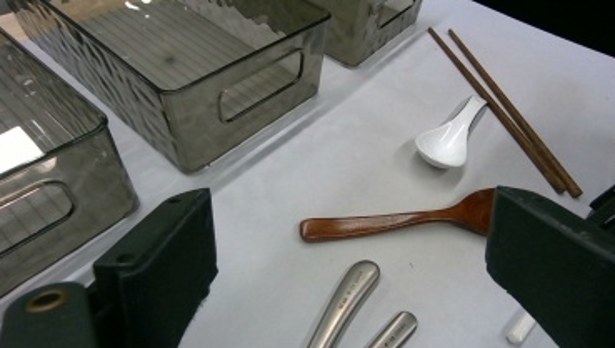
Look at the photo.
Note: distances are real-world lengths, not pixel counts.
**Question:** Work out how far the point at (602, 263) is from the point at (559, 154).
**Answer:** around 315 millimeters

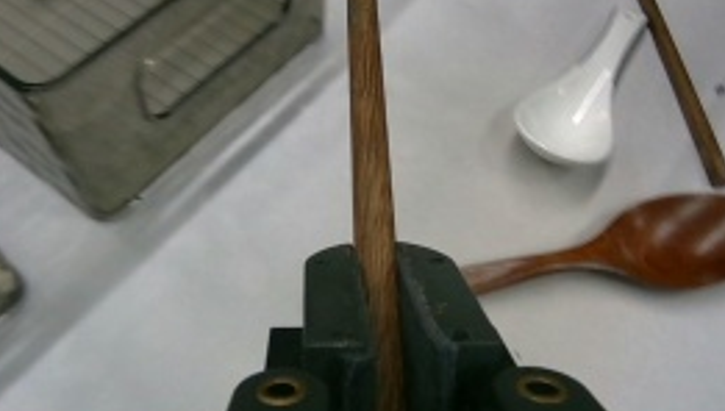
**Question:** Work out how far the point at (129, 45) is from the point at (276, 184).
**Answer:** around 85 millimeters

